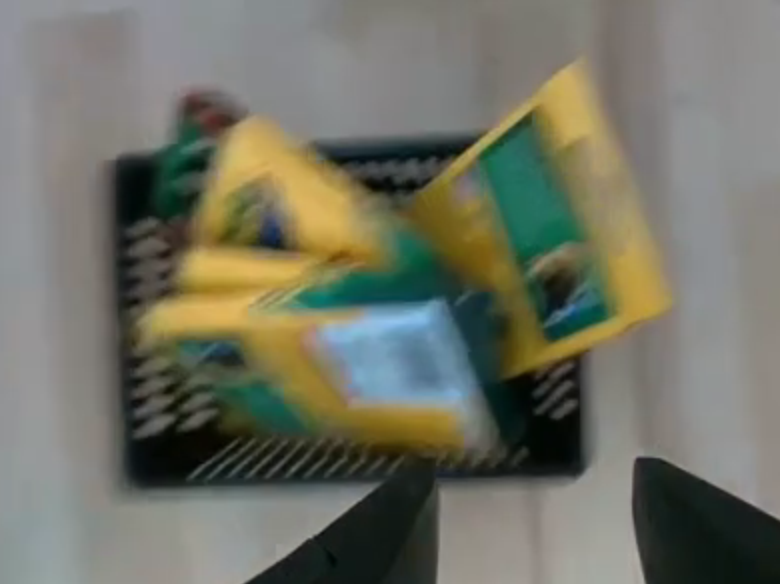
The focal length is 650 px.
**Question:** Going by the photo, to move the yellow-and-green crayon box at (529,213) to where the black tray at (185,453) is, would you go right or left?
**Answer:** left

**Question:** To bring the black tray at (185,453) over to the yellow-and-green crayon box at (529,213), does the robot need to move it down or up in the image?
**Answer:** up

